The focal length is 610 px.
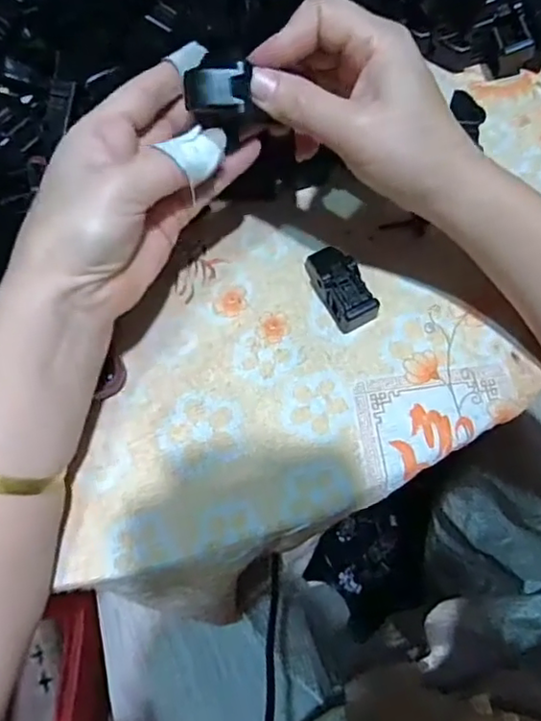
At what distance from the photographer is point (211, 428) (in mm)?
325

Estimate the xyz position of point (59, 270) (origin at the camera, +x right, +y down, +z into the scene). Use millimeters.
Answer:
(-83, -37, 248)

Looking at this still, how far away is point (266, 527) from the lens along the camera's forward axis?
308 millimetres

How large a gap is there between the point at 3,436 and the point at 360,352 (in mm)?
176

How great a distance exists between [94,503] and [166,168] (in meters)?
0.168

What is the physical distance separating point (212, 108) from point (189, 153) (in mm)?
22

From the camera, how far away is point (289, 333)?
0.338 meters

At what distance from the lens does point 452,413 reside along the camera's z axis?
1.039 feet

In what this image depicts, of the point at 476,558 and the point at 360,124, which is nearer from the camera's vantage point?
the point at 360,124

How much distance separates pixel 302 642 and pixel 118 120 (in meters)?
0.448

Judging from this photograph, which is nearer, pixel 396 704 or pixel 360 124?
pixel 360 124

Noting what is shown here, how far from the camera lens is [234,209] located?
0.365 m

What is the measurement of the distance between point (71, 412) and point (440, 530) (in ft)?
1.777

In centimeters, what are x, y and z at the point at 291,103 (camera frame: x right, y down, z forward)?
(0.9, -11.0, 25.1)

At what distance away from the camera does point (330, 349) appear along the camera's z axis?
1.091 ft

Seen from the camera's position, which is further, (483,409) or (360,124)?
(483,409)

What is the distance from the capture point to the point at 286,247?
0.355 m

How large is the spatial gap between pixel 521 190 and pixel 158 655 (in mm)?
458

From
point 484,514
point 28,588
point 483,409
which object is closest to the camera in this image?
point 28,588

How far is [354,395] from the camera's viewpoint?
32.4cm

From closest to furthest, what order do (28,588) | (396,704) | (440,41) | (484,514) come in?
(28,588) < (440,41) < (396,704) < (484,514)

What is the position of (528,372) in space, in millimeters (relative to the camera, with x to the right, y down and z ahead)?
(139, 5, 322)

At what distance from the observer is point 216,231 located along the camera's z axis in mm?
363
